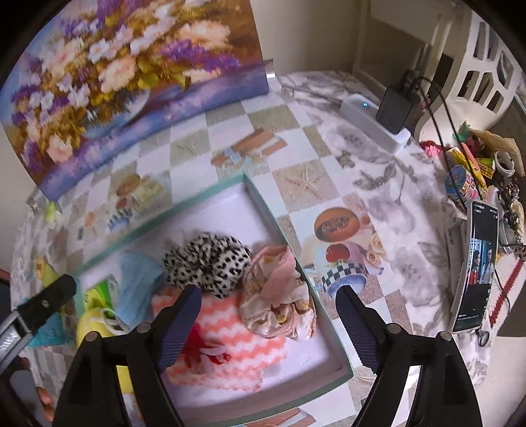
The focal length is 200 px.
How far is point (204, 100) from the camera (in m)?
0.282
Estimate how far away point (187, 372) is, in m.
0.148
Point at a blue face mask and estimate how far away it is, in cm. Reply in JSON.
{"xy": [135, 286], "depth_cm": 17.3}
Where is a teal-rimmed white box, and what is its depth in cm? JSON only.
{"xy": [210, 194], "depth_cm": 21.3}
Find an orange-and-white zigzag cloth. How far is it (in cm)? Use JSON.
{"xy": [250, 342], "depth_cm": 15.9}
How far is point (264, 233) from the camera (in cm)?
21.2
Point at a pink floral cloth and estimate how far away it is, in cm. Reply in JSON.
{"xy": [279, 296], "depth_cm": 15.5}
